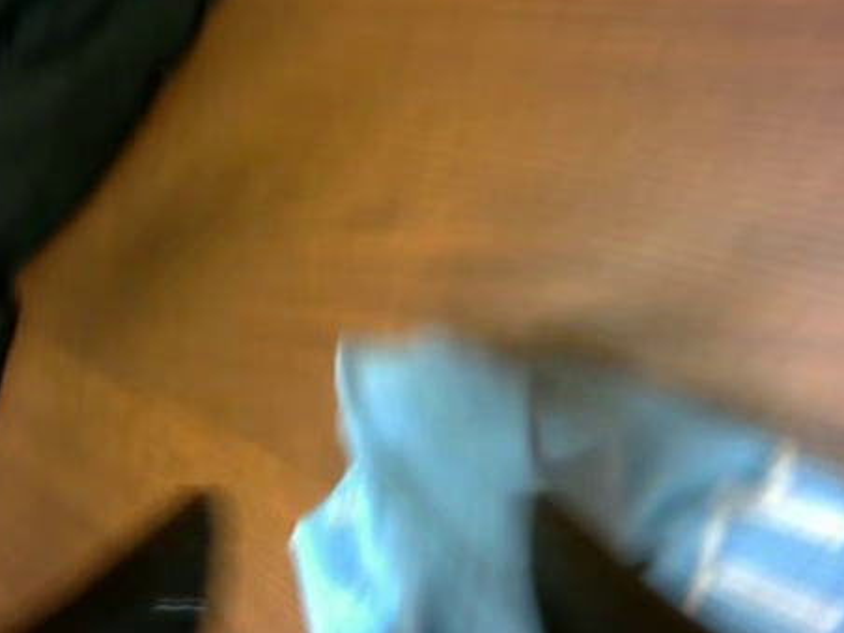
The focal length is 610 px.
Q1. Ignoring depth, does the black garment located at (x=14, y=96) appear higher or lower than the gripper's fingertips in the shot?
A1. The black garment located at (x=14, y=96) is higher in the shot.

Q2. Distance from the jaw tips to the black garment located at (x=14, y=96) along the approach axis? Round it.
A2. The black garment located at (x=14, y=96) is 12 inches ahead.

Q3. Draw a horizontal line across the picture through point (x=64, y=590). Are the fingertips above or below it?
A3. In the picture, the fingertips are above point (x=64, y=590).

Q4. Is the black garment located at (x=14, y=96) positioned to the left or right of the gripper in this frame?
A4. That's left.

